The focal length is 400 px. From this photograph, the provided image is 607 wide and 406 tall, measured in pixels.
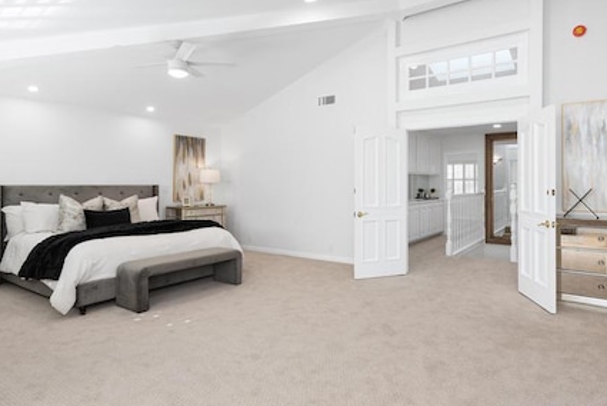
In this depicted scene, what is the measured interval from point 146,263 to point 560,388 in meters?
3.74

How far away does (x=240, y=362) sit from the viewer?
2960 millimetres

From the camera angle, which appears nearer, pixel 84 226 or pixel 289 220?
pixel 84 226

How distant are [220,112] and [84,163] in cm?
225

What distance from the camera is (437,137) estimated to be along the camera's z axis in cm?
834

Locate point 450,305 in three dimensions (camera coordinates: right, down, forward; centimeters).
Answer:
(151, 103, 398)

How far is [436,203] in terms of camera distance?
27.2 ft

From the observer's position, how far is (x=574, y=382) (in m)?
2.36

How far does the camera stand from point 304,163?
674 cm

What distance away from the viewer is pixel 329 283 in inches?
198

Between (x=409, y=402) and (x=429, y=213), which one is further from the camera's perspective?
(x=429, y=213)

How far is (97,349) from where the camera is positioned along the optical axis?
3333 millimetres

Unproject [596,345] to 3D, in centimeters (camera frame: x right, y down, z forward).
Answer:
(224, 109, 286)

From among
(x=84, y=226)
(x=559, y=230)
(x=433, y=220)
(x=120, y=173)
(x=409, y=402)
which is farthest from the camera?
(x=433, y=220)

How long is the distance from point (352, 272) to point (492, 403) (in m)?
3.45

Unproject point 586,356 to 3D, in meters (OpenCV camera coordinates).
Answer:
(2.03, 1.10, 2.69)

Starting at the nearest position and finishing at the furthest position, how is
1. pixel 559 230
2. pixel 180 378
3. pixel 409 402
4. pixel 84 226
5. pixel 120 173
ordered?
pixel 409 402 < pixel 180 378 < pixel 559 230 < pixel 84 226 < pixel 120 173

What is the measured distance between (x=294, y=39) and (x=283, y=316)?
352 cm

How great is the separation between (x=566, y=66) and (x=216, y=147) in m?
6.18

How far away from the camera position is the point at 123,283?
4.31 metres

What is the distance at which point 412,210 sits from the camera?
7.39 m

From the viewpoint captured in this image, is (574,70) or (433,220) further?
(433,220)

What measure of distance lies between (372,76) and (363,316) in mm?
3563
